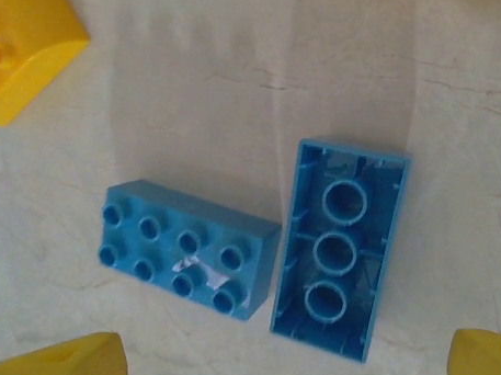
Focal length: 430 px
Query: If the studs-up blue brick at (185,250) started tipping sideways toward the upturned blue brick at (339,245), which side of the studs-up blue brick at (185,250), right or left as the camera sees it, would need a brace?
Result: right
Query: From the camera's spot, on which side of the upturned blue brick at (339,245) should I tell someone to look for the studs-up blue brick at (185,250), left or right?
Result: left
